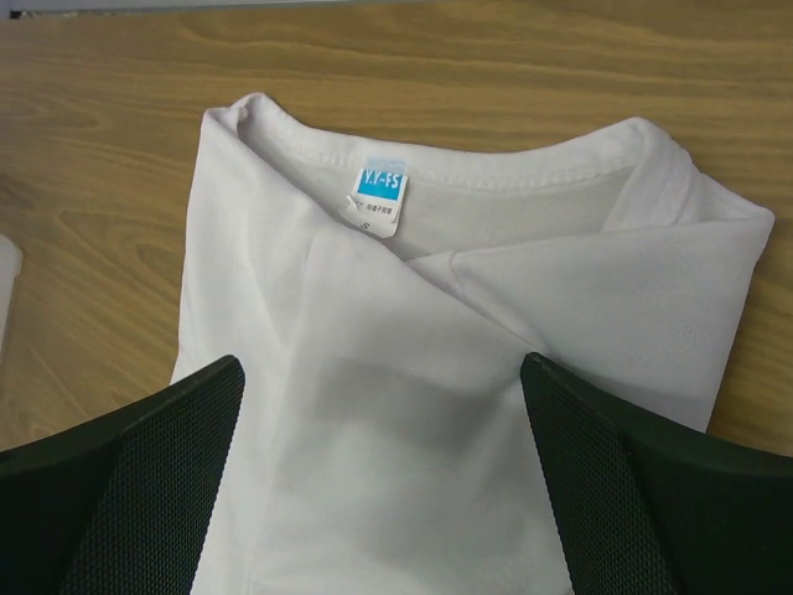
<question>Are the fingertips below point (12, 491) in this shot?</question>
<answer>no</answer>
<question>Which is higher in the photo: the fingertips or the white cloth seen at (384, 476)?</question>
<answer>the fingertips</answer>
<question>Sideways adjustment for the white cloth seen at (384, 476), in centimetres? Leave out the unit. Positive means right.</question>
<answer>0.1</answer>
